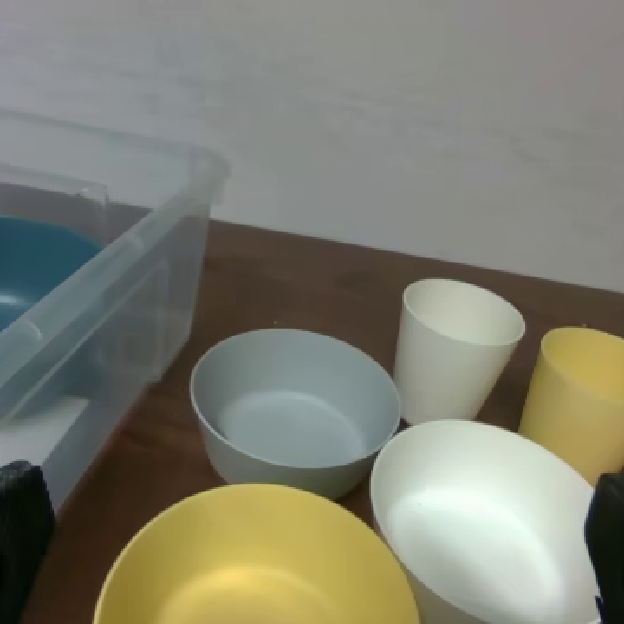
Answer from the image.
Laying a cloth over one half of the frame, left or right, which half leaves the yellow cup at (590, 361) covered? Right.
Viewed in portrait after an anticlockwise quarter-turn, does the white bowl at (482, 501) lie toward the bottom or top? Top.
Which way should the white bowl at (482, 501) slide to reach the farther side edge of the photo, right or left? Left.
